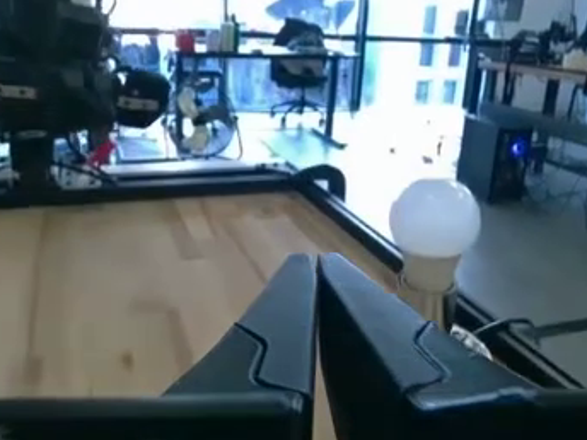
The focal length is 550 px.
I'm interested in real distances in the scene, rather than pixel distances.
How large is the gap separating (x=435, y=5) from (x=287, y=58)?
59.81 inches

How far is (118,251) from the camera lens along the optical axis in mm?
597

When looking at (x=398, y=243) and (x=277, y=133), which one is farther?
(x=277, y=133)

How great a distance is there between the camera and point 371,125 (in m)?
4.797

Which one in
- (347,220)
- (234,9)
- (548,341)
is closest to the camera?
(347,220)

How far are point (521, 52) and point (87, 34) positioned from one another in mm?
3724

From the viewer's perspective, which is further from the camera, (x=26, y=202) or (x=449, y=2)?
(x=449, y=2)

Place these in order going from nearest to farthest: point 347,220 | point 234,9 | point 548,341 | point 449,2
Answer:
point 347,220 → point 548,341 → point 234,9 → point 449,2

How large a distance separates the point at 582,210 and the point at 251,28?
2.800 m

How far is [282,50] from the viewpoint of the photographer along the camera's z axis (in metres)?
4.414

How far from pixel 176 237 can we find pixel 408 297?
1.096ft

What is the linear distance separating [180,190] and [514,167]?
3.104 m

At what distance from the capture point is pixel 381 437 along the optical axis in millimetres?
71

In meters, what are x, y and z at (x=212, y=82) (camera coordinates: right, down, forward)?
(-0.624, -1.055, 4.183)

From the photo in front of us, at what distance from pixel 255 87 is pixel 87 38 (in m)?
4.121

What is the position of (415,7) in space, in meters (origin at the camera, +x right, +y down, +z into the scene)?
(1.063, -1.862, 4.792)

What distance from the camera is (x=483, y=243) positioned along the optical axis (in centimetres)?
291.0

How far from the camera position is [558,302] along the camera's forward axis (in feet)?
7.700

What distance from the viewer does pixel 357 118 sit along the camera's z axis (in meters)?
4.938

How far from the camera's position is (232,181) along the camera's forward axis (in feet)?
2.627

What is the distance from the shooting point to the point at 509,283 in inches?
97.97

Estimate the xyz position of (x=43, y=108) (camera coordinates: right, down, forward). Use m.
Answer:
(-0.226, -0.101, 0.487)

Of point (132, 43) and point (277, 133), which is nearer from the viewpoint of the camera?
point (132, 43)
